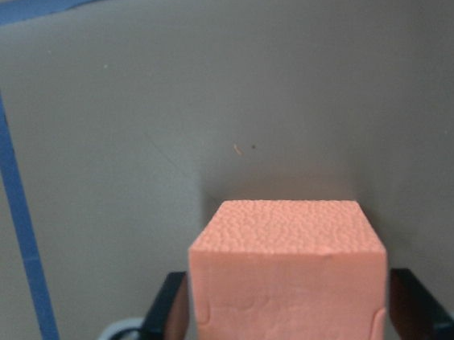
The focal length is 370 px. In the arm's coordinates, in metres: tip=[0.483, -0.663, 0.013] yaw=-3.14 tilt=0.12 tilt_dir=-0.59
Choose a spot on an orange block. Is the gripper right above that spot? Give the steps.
Orange block: pixel (283, 269)
Where the gripper would land: (287, 282)
Gap right in the picture ≈ 0.001 m
Gap up in the picture ≈ 0.023 m
Picture right, in the arm's axes = (cos(yaw), sin(yaw)) = (cos(-3.14), sin(-3.14)) = (-1.000, -0.002)
Picture up, in the arm's axes = (-sin(yaw), cos(yaw)) = (0.002, -1.000)
Move = gap right × picture right + gap up × picture up = 0.001 × (-1.000, -0.002) + 0.023 × (0.002, -1.000) = (-0.001, -0.023) m
Target = tip + move = (0.483, -0.663) + (-0.001, -0.023) = (0.482, -0.686) m
Length of the move = √((-0.001)² + (-0.023)²) = 0.023 m
Lined up (within 0.02 m)? 0.023 ≥ 0.02, so no
